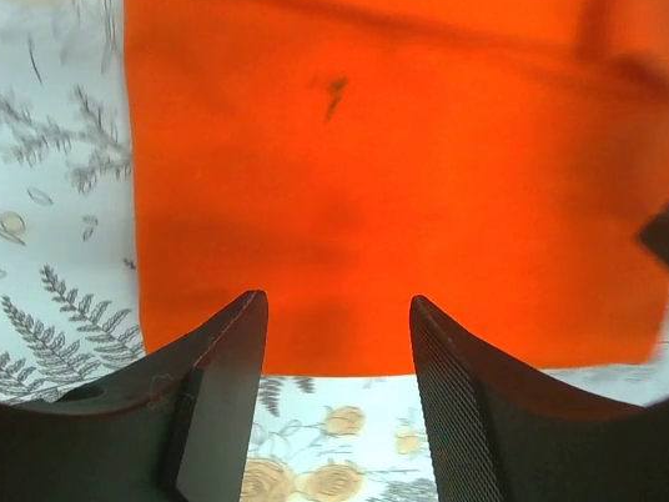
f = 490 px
The scene depth at the spot at pixel <482, 281> is 20.4 cm.
The z-distance from the camera to the spot at pixel <644, 19> is 15.5 cm.
The vector from the spot at pixel <599, 103> to the spot at pixel <644, 19> has a length of 3.4 cm.
In the real scene, the spot at pixel <482, 281> and the spot at pixel <321, 276> are separated by 6.9 cm, point to point.
Relative to the camera, the spot at pixel <234, 395> sits at a depth of 10.8 cm.
The range from the camera to the spot at pixel <321, 276> is 18.9 cm.
